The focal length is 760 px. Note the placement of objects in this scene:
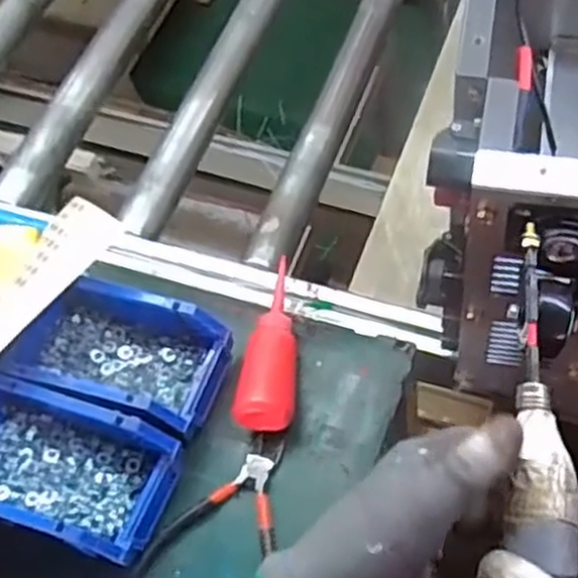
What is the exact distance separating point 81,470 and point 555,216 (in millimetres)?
448

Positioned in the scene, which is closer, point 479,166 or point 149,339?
point 479,166

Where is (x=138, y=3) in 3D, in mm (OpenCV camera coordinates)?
(-184, -368, 1044)

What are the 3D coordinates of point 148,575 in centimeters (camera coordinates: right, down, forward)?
(-10.7, 23.0, 63.7)

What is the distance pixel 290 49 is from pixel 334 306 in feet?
4.253

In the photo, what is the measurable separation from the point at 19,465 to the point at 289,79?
145.1 cm

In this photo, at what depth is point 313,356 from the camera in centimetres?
71.0

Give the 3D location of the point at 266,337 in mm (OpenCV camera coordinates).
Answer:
(-16, 43, 688)

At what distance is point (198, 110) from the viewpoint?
93.8 cm

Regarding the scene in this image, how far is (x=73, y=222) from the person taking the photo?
71.1 cm

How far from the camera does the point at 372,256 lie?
2.579 feet

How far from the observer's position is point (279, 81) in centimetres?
193.1

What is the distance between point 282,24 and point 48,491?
1.485 meters

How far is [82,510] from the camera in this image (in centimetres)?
65.5

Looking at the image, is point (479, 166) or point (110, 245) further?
point (110, 245)

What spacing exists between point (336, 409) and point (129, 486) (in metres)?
0.182

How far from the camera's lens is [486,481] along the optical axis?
0.349 m

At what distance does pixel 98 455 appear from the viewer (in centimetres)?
67.3

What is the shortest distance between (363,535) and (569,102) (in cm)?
45.2

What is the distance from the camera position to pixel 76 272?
0.671m
